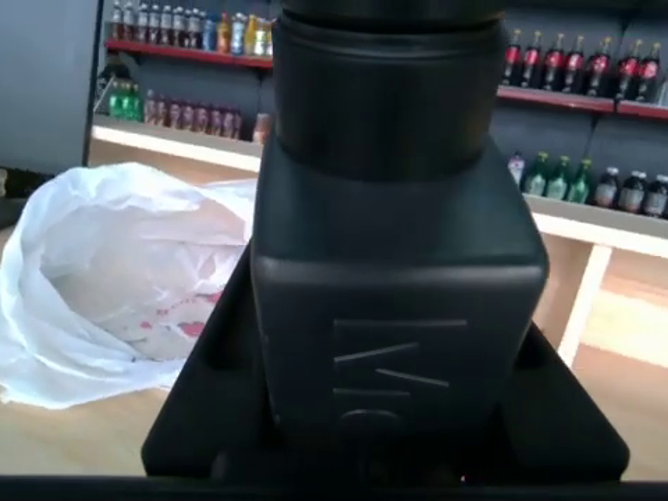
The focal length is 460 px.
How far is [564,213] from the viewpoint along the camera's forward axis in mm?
517

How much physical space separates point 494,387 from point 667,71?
2413 mm

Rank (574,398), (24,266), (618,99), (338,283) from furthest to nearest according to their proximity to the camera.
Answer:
(618,99) → (24,266) → (574,398) → (338,283)

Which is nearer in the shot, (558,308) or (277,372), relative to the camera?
(277,372)

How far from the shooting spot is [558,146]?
2045 millimetres

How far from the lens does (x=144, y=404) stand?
38.3 centimetres

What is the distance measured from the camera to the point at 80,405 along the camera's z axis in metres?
0.372

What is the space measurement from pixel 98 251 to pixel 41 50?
336 mm

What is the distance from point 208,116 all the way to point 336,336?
2.098 meters

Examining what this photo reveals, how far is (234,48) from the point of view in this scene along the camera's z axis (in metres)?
2.071

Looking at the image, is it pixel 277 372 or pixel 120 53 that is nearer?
pixel 277 372

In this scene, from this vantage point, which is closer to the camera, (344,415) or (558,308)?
(344,415)

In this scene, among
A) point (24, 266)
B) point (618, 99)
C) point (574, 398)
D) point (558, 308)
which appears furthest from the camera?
point (618, 99)

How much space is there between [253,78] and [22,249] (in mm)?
1778

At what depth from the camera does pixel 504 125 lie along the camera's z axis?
6.809ft

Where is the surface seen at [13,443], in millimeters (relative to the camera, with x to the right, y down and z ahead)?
(-237, 142, 330)

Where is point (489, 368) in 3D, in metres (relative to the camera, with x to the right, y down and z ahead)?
(0.022, 0.017, 0.065)

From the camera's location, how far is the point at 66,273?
0.499 meters

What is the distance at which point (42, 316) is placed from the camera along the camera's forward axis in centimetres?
40.9

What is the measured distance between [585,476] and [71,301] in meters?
0.545

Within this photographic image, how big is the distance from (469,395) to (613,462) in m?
0.022

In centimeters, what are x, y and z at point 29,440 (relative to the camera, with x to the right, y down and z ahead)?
(-22.7, 14.2, 33.5)

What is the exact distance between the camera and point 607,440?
0.225ft
